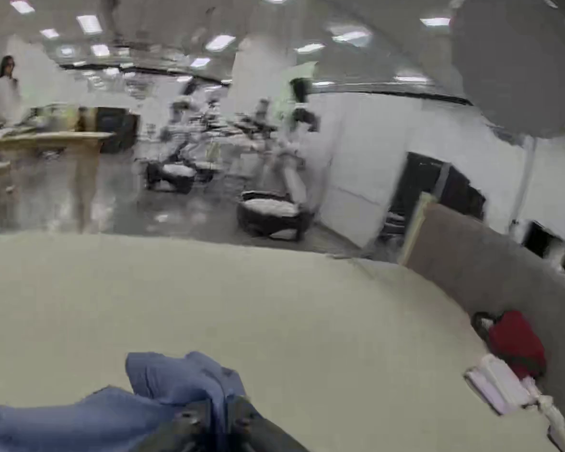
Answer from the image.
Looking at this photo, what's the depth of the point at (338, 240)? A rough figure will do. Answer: 3.3 m
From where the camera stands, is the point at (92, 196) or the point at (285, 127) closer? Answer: the point at (92, 196)
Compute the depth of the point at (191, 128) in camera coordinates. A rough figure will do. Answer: 3.2 m
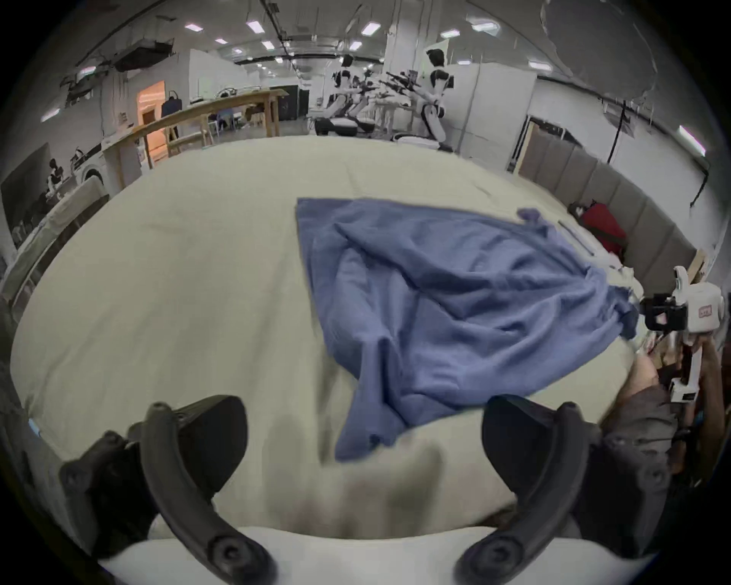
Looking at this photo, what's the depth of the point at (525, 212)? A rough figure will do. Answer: 0.4 m
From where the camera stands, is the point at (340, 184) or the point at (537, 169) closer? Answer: the point at (340, 184)
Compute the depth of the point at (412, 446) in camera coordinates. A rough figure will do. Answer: 0.1 m
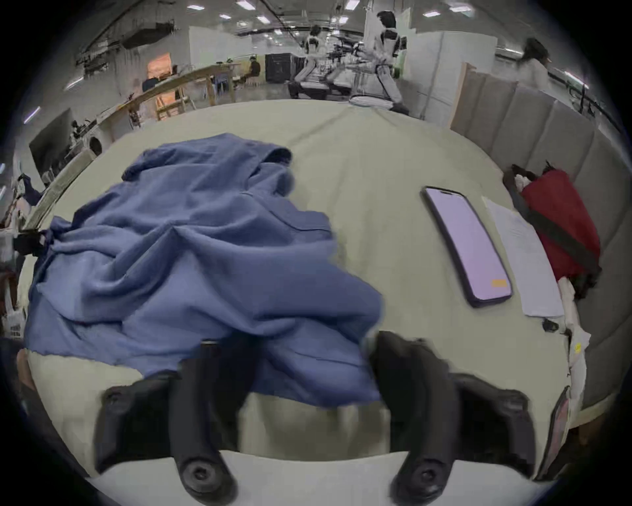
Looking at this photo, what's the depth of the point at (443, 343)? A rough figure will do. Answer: 0.1 m
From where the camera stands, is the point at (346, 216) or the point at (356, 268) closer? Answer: the point at (356, 268)
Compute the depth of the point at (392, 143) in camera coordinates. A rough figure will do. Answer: 0.3 m
